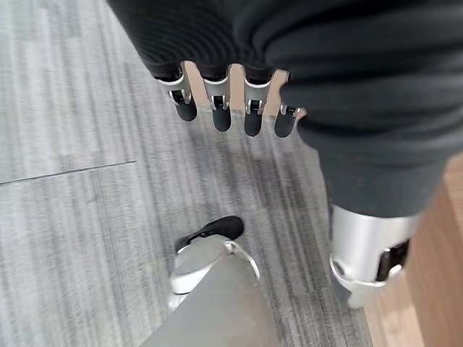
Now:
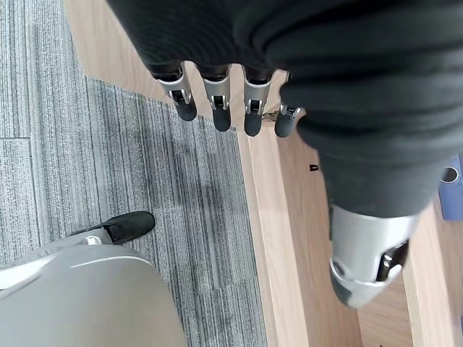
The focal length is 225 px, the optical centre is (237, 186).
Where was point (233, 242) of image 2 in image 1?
[322, 242]
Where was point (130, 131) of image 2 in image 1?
[212, 143]
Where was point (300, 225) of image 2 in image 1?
hidden
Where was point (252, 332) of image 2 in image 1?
[355, 338]
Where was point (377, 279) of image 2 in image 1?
on the gripper
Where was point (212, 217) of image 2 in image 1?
[297, 217]
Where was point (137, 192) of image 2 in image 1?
[225, 199]
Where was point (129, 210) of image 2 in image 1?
[221, 215]
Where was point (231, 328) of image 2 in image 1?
[332, 332]
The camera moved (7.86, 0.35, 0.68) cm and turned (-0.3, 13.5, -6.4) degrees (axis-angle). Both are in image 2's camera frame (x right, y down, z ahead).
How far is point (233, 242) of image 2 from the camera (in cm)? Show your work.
Same point in image 1: (322, 242)
Lens distortion: small
Corrected for the turn = (322, 242) rotated by (0.3, -13.5, 6.4) degrees = (259, 244)
Disparity in x = 259 − 233 = 26 px
Pixels from centre = 259 − 237 = 22 px
Depth = (focal length × move right − pixels from centre × move ahead) ÷ disparity = (225 × 7.86 − 22 × 0.68) ÷ 26 = (1768.5 − 14.96) ÷ 26 = 1753.54 ÷ 26 = 67.4 cm
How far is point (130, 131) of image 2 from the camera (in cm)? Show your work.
Same point in image 1: (212, 143)
Lens distortion: small
Corrected for the turn = (212, 143) rotated by (0.3, -13.5, 6.4) degrees = (161, 134)
Disparity in x = 161 − 130 = 31 px
Pixels from centre = 161 − 237 = -76 px
Depth = (focal length × move right − pixels from centre × move ahead) ÷ disparity = (225 × 7.86 − (-76) × 0.68) ÷ 31 = (1768.5 − (-51.68)) ÷ 31 = 1820.18 ÷ 31 = 58.7 cm
